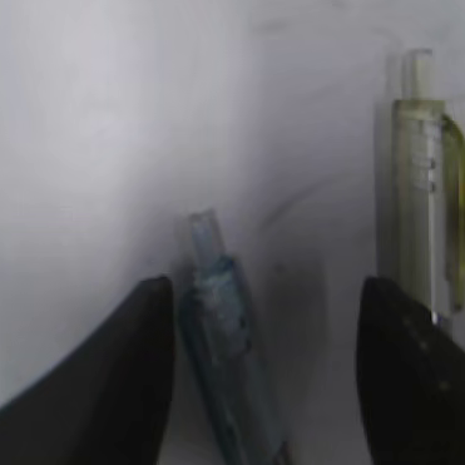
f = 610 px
direction to move the beige pen seen at 421,206 to reach the blue-grey click pen seen at 228,369, left or right: left
the on-screen vertical direction for getting the beige pen seen at 421,206 to the blue-grey click pen seen at 228,369 is down
